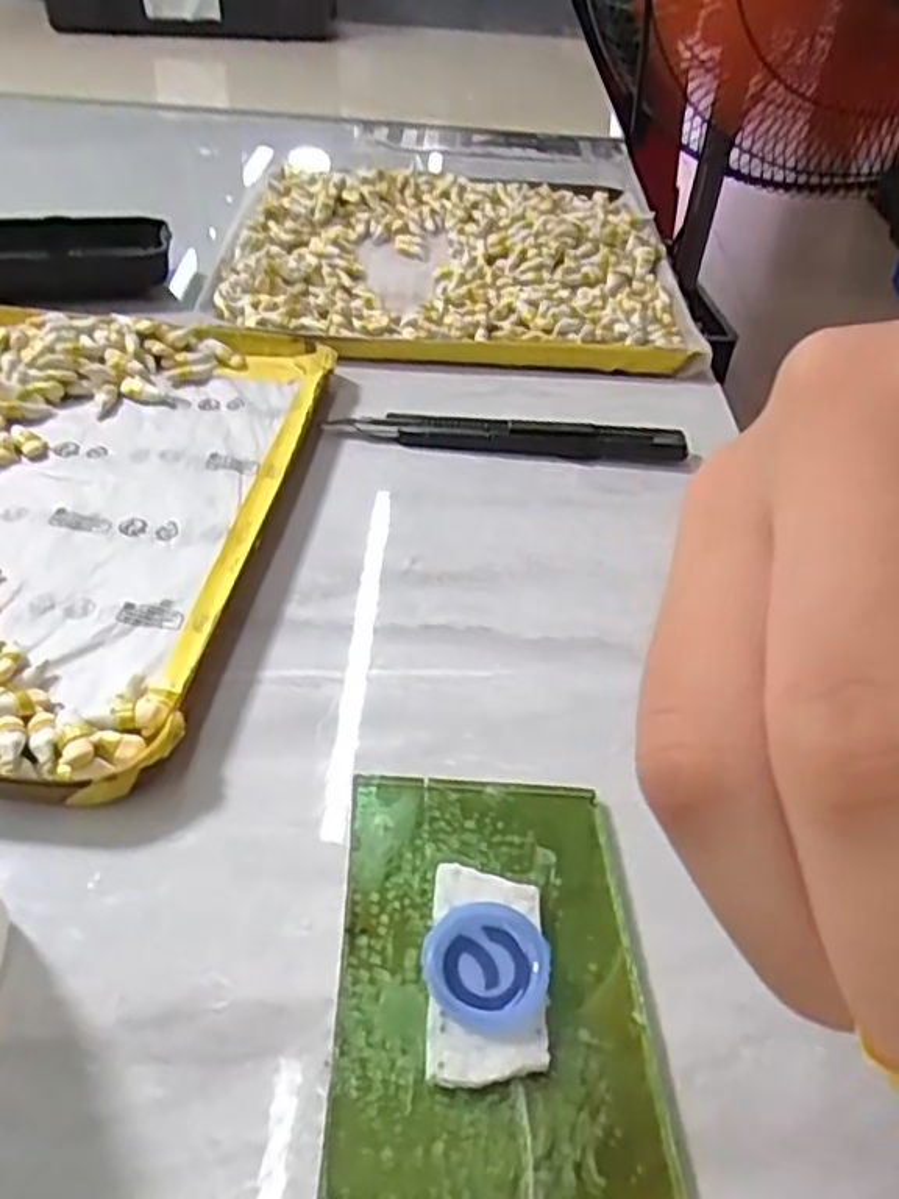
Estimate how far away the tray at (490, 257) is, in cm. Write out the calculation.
Edge pixels: (212, 297), (693, 322)
Physical size across the view: about 26.2 cm
Apparent size = sqrt((693 - 212)^2 + (322 - 297)^2) = 482 px
Focal length: about 870 px
Depth = focal length * physical size / apparent size = 870 * 26.2 / 482 = 47.3 cm
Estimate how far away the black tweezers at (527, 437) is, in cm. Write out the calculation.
Edge pixels: (325, 428), (687, 449)
Physical size across the view: about 14.8 cm
Apparent size = sqrt((687 - 325)^2 + (449 - 428)^2) = 363 px
Depth = focal length * physical size / apparent size = 870 * 14.8 / 363 = 35.5 cm
